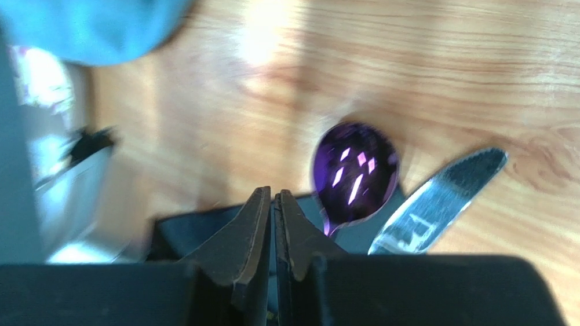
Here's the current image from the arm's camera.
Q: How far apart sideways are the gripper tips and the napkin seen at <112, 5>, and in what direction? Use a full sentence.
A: The sideways correction needed to align the end effector with the napkin seen at <112, 5> is 80 millimeters to the left.
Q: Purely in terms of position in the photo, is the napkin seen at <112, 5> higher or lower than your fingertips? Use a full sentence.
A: In the photo, the napkin seen at <112, 5> appears higher than the fingertips.
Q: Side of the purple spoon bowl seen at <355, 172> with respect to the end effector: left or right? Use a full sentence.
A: The side of the gripper that the purple spoon bowl seen at <355, 172> is on is the right.
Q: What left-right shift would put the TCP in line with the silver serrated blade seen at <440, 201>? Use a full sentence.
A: The left-right offset of the silver serrated blade seen at <440, 201> with respect to the end effector is 72 millimeters to the right.
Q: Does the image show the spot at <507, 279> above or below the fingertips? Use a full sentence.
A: In the image, the spot at <507, 279> is below the fingertips.
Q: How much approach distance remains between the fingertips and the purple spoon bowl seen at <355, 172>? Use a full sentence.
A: For the fingertips to be even with the purple spoon bowl seen at <355, 172>, the arm must advance 13 millimeters.
